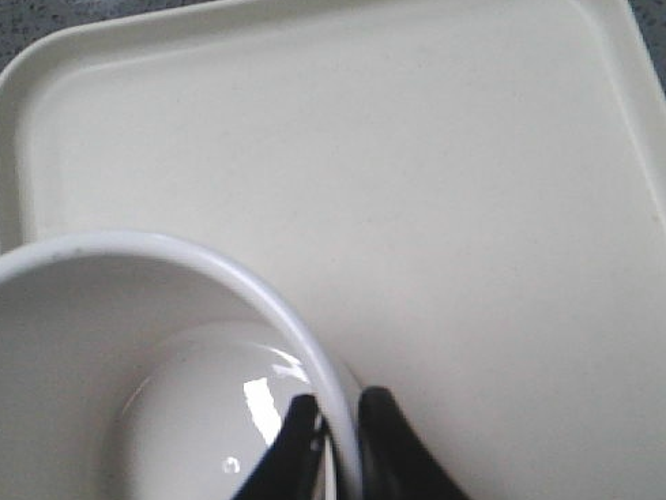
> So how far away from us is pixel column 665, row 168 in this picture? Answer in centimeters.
22.2 centimeters
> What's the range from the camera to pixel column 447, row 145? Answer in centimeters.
23.1 centimeters
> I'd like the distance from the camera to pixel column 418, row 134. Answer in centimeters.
23.2 centimeters
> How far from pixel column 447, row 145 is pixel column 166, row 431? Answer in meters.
0.130 meters
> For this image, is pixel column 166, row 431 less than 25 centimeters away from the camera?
Yes
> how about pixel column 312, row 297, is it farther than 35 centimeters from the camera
No
